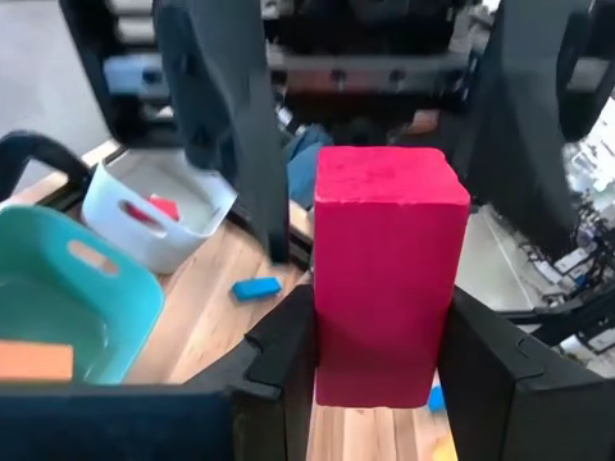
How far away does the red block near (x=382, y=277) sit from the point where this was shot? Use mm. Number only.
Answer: 84
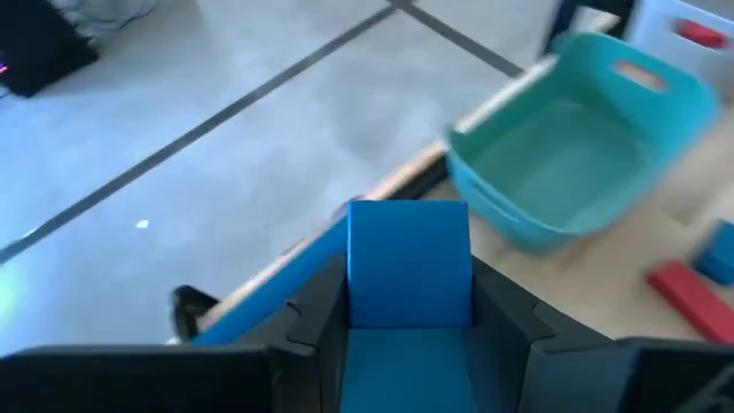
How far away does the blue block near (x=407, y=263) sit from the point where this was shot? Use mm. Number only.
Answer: 88
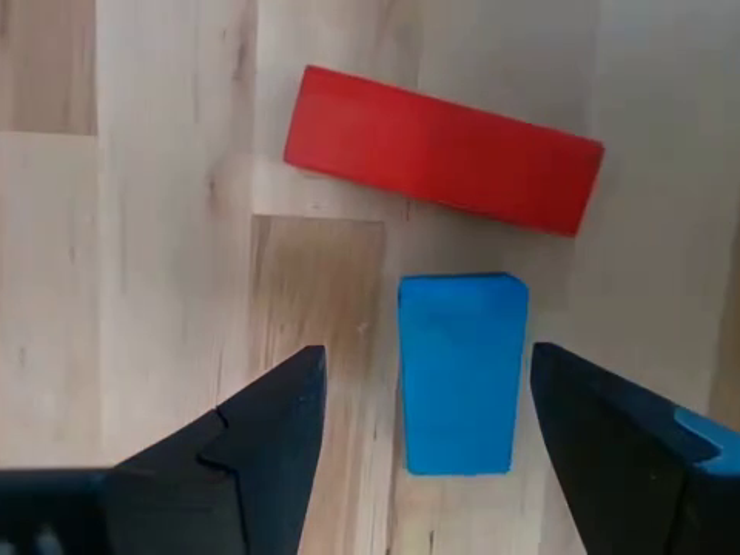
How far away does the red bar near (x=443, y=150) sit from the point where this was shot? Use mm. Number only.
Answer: 120
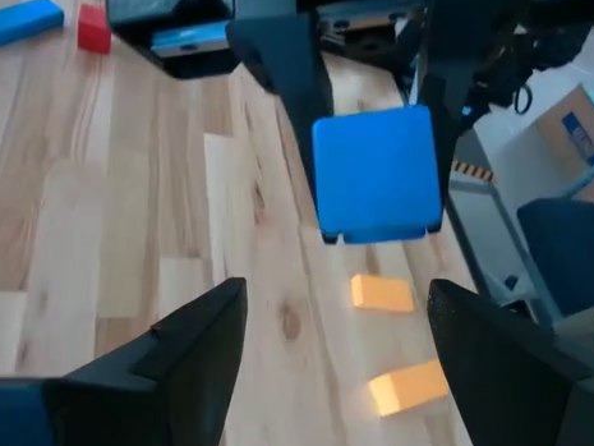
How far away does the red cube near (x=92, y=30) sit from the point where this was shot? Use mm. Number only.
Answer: 407
